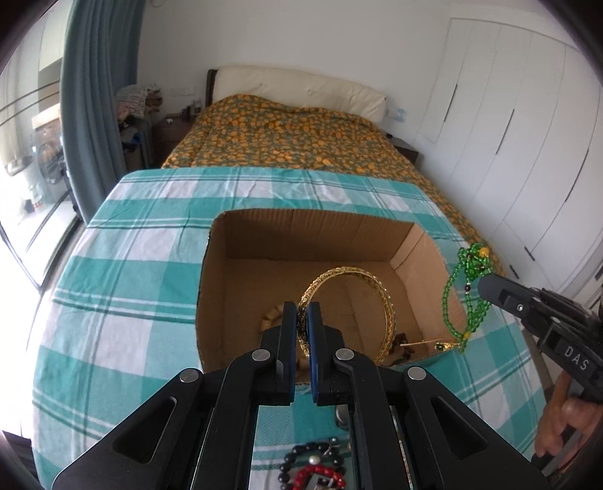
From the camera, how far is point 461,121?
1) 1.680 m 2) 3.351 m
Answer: 1) 1.680 m
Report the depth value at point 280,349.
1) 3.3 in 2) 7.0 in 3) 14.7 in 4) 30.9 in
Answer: 1) 3.3 in
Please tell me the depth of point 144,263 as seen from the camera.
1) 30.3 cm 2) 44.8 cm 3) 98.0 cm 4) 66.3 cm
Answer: 1) 30.3 cm
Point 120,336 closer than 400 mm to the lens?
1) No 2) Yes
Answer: 2) Yes
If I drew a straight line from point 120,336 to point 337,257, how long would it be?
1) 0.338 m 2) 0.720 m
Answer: 1) 0.338 m
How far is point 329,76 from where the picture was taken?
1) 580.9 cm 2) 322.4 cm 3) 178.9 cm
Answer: 3) 178.9 cm
